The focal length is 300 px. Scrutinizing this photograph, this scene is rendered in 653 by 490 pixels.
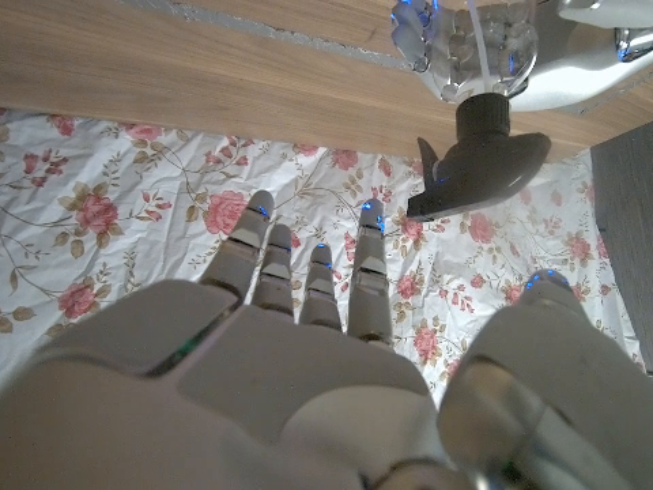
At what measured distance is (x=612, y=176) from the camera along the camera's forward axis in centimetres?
153.8

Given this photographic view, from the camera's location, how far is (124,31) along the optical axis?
38.5 cm

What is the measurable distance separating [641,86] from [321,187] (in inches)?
24.11

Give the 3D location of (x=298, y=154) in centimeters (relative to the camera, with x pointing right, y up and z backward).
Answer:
(-5.3, 17.4, -65.3)

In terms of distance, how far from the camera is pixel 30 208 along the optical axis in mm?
522

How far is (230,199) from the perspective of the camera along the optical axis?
59.9 cm

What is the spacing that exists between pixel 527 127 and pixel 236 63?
1.902 ft

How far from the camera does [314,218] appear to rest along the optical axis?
2.075 ft

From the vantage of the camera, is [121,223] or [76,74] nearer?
[76,74]

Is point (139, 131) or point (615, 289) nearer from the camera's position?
point (139, 131)

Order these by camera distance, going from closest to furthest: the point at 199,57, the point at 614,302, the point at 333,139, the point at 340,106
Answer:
the point at 199,57, the point at 340,106, the point at 333,139, the point at 614,302

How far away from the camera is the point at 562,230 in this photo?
0.824m

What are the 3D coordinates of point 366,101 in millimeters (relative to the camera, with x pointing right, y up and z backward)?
(71, 222, -513)

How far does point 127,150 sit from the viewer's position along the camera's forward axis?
1.857ft

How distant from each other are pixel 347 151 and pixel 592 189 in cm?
74.3

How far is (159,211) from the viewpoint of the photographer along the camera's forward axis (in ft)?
1.854

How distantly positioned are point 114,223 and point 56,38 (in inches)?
9.47

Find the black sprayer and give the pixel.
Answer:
(482, 157)
